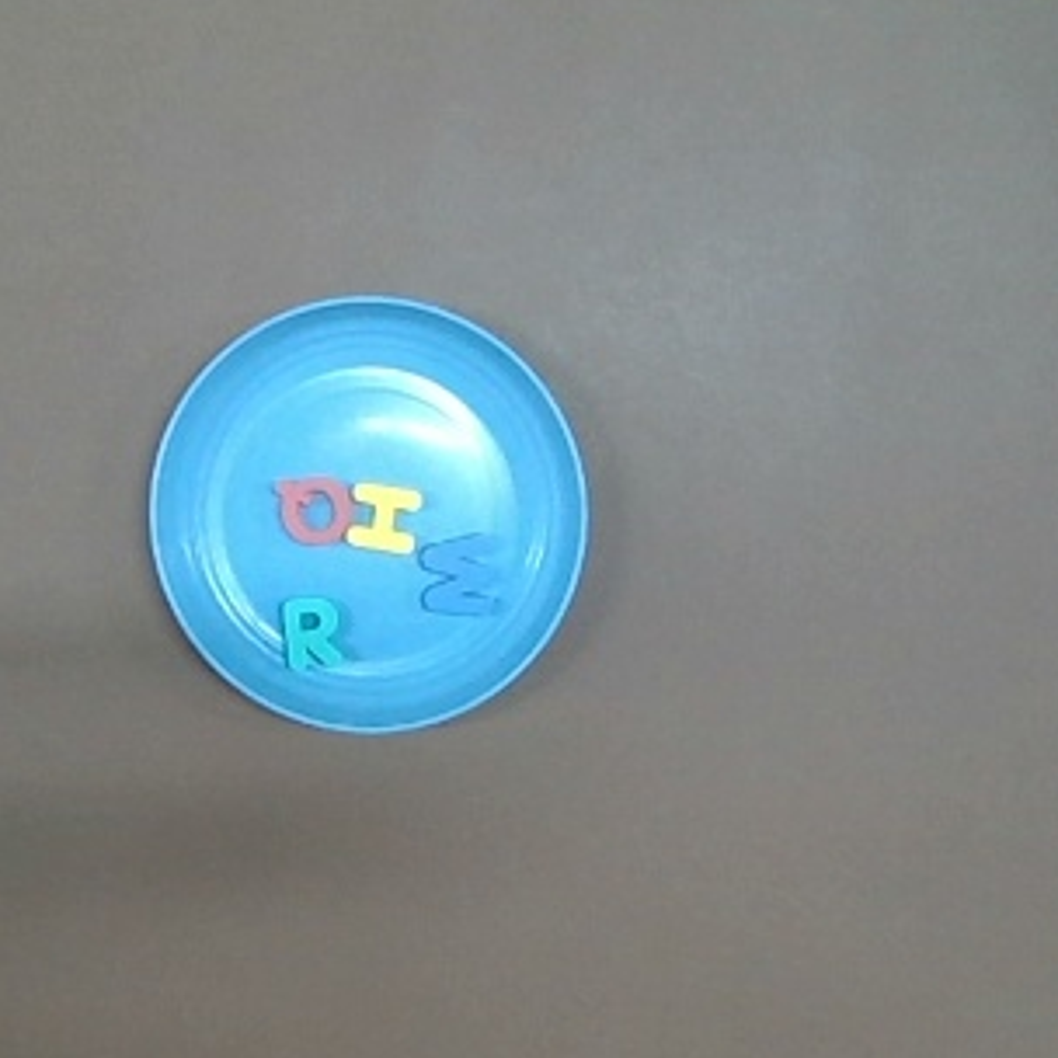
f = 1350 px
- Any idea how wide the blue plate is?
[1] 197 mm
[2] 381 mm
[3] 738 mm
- [1]
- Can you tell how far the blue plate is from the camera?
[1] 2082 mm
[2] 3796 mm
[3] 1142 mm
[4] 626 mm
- [4]
